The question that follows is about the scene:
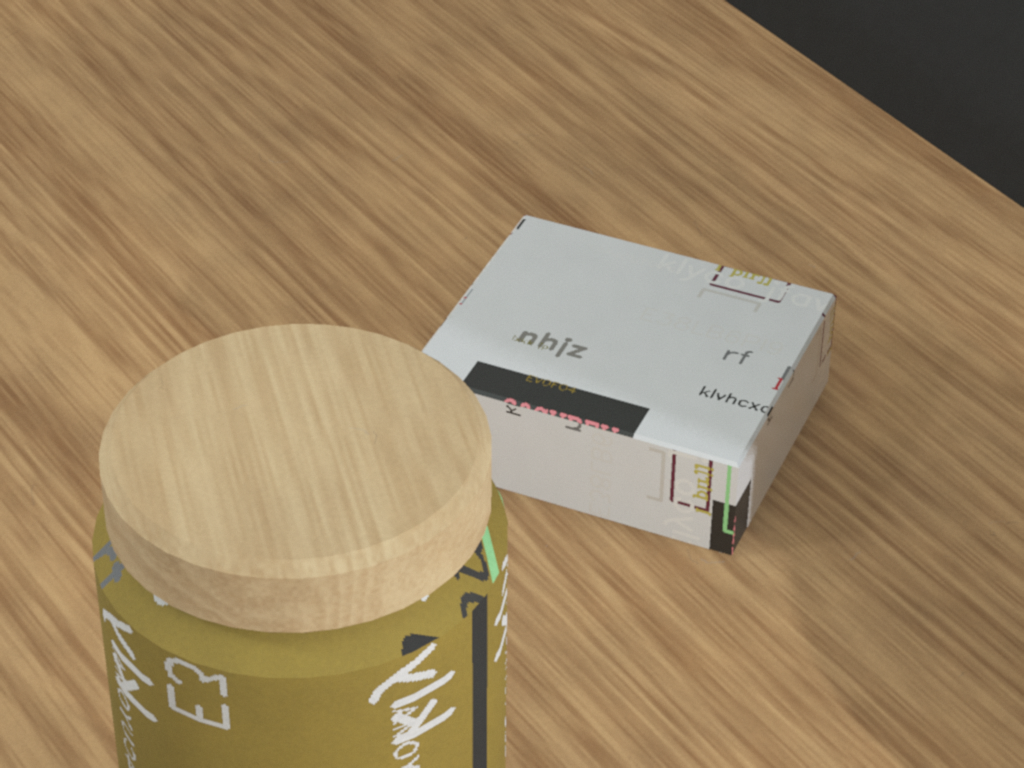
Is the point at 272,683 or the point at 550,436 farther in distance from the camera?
the point at 550,436

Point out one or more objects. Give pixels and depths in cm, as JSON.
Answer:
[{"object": "box", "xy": [637, 378], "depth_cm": 62.3}]

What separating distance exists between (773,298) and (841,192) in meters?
0.10

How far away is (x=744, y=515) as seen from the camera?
618mm

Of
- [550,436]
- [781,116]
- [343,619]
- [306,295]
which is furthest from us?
[781,116]

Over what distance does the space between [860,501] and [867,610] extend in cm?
3.8

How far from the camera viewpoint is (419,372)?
1.394ft

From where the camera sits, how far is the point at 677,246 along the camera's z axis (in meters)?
0.71

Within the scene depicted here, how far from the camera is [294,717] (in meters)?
0.40

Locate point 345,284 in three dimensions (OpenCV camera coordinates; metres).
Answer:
(-0.044, -0.026, 0.699)

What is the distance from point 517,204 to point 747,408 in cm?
13.7

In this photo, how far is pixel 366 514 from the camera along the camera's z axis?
398 mm

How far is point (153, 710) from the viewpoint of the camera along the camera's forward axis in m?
0.42

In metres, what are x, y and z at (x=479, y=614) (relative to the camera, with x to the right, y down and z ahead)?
(-0.005, 0.036, 0.414)

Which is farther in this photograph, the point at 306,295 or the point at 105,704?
the point at 306,295

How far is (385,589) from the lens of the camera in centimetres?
39.6

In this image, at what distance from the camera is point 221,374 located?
16.70 inches

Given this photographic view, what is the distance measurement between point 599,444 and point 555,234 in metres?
0.08
